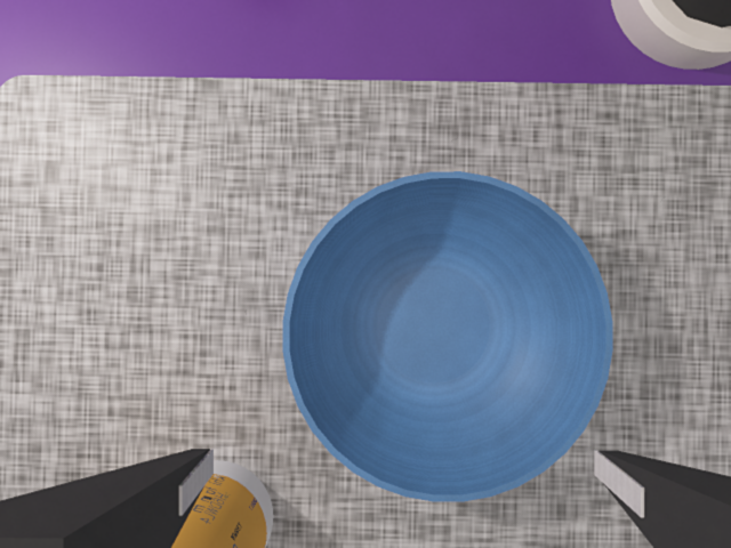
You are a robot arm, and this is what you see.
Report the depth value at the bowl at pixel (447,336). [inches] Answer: 8.8
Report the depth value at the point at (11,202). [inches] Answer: 9.0
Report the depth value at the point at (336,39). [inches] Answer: 9.1
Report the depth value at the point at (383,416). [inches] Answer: 8.4
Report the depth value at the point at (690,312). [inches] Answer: 9.0
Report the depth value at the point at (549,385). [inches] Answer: 8.1
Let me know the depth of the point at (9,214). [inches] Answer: 9.0
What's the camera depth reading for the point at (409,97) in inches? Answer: 9.0
